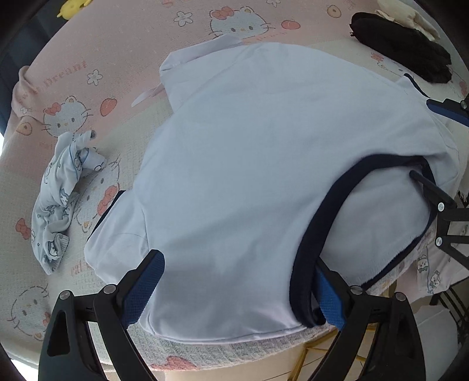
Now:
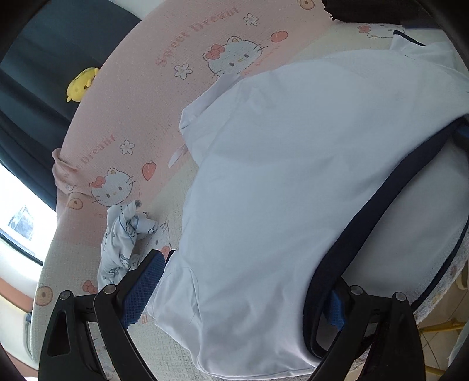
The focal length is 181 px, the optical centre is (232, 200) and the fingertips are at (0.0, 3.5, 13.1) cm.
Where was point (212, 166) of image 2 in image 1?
[193, 111]
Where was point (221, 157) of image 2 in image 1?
[205, 105]
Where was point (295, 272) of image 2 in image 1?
[275, 232]
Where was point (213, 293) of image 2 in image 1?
[171, 239]
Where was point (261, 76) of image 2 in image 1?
[269, 45]
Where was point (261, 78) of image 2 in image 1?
[269, 46]
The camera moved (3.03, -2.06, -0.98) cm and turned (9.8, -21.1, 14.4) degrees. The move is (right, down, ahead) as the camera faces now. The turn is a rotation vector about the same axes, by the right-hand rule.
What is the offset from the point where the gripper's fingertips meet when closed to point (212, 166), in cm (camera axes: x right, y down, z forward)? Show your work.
In image 1: (193, 111)
Lens distortion: too large to triangulate
Estimated depth ≈ 19.1 cm
Right of the camera = (x - centre x) · depth / focal length = (212 - 232) · 19.1 / 181 = -2.1 cm
Down from the camera = (y - centre y) · depth / focal length = (166 - 200) · 19.1 / 181 = -3.6 cm
Offset = (right, down, depth) - fingertips = (-2.1, -3.6, 19.1) - (0.0, 3.5, 13.1) = (-2.1, -7.1, 6.0) cm
Between the fingers? no
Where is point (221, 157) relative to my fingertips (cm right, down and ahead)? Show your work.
In image 1: (205, 105)
Lens distortion: too large to triangulate
Estimated depth ≈ 18.7 cm
Right of the camera = (x - centre x) · depth / focal length = (221 - 232) · 18.7 / 181 = -1.1 cm
Down from the camera = (y - centre y) · depth / focal length = (157 - 200) · 18.7 / 181 = -4.4 cm
Offset = (right, down, depth) - fingertips = (-1.1, -4.4, 18.7) - (0.0, 3.5, 13.1) = (-1.1, -7.9, 5.6) cm
Between the fingers? no
